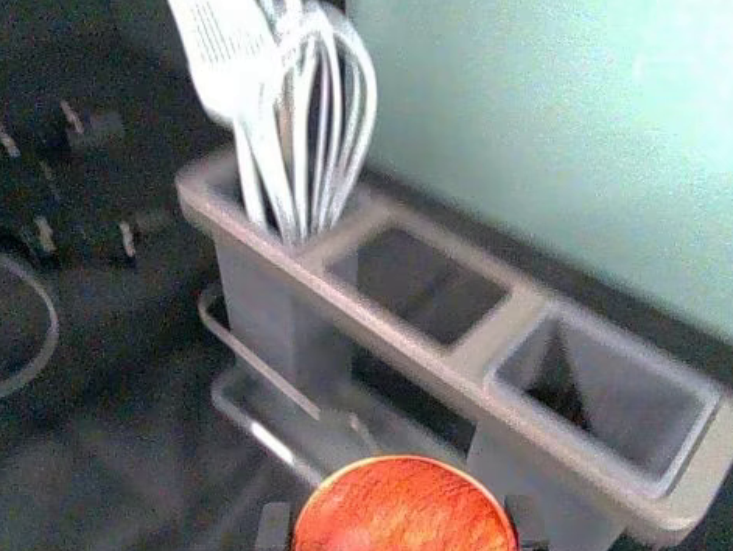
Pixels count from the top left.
Prompt: If you measured straight from the point at x=491, y=413 to the point at x=128, y=178 with a ruler, what would you get?
A: 15 cm
B: 46 cm
C: 80 cm
D: 27 cm
Response: B

Prompt: Can you see whether the point at x=266, y=455 or the point at x=491, y=413 is farther from the camera?
A: the point at x=491, y=413
B: the point at x=266, y=455
Response: B

Prompt: How far away does the point at x=128, y=178 sit from the point where this was shot?
A: 99 cm
B: 56 cm
Response: B

